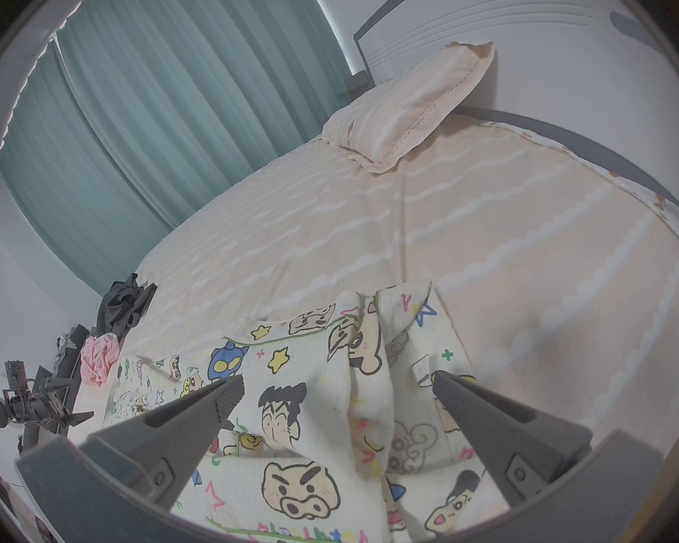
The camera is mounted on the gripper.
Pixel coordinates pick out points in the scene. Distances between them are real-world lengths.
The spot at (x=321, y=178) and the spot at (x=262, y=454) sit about 49cm from each other.
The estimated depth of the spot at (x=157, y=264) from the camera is 74cm.
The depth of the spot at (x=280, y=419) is 10cm.
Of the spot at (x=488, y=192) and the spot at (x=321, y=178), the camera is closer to the spot at (x=488, y=192).
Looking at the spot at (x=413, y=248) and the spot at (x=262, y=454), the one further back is the spot at (x=413, y=248).
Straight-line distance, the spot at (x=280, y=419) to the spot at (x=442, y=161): 41cm.
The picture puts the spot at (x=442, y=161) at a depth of 31cm.
